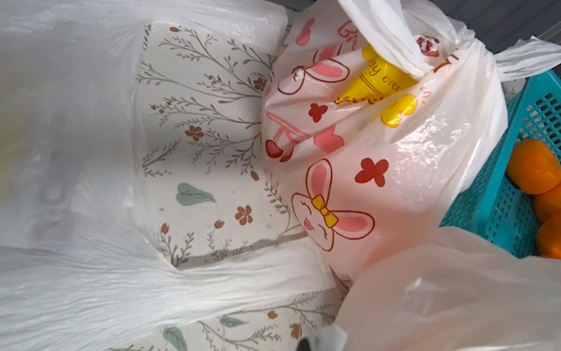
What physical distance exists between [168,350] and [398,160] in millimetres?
203

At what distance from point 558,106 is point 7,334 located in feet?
2.069

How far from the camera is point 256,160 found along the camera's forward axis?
0.334m

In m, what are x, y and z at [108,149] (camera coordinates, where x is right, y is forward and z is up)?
(-0.129, 0.279, 0.019)

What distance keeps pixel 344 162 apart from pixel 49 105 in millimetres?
223

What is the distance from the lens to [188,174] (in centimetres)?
30.3

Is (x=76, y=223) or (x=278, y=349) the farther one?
(x=278, y=349)

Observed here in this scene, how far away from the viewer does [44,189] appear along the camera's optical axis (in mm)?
257

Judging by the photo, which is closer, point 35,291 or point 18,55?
point 35,291

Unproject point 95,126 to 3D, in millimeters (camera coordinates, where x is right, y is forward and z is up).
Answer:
(-140, 281, 36)

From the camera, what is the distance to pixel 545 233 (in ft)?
1.437

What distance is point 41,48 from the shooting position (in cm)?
28.6

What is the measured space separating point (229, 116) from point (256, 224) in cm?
9.9

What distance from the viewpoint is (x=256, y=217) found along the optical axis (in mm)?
316

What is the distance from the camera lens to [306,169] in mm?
276

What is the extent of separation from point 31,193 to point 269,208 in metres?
0.173

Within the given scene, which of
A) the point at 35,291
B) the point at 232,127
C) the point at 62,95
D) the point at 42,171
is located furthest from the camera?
the point at 232,127

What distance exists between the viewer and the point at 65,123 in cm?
27.5

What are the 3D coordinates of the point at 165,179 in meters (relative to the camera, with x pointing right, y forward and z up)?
(-0.091, 0.295, -0.003)

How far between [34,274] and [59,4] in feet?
0.662

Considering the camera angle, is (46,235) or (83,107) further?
(83,107)

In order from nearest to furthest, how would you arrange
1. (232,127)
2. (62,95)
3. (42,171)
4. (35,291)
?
(35,291)
(42,171)
(62,95)
(232,127)

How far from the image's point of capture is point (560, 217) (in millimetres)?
437
